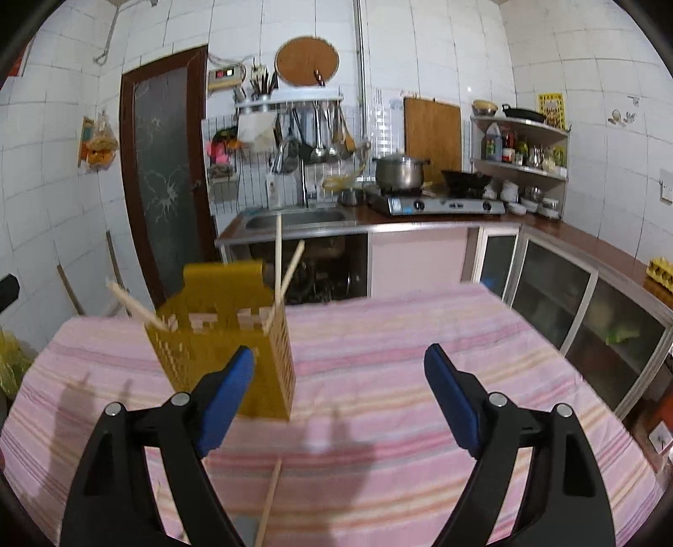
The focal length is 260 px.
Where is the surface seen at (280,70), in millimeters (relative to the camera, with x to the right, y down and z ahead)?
(-319, -1159, 1127)

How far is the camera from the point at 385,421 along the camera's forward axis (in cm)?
25.8

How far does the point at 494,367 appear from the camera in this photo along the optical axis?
305 mm

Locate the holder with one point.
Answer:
(236, 336)

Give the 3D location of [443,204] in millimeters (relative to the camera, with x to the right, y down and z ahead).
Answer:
(501, -323, 1118)

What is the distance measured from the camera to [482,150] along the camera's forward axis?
1484 millimetres

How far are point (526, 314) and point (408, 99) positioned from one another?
1495 millimetres

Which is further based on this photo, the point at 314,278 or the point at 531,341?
the point at 314,278

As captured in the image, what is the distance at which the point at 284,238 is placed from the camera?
0.979 m

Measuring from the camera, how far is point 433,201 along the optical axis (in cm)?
110.7

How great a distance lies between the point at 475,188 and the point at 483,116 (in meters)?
0.669

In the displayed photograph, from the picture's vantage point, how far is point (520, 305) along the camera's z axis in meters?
1.261

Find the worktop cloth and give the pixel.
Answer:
(421, 344)

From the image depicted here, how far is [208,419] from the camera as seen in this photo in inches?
2.53

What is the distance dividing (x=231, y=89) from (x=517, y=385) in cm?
171.4

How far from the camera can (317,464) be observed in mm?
212

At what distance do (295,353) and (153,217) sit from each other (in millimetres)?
1602

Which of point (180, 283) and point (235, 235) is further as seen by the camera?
point (180, 283)

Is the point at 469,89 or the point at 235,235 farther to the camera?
the point at 469,89
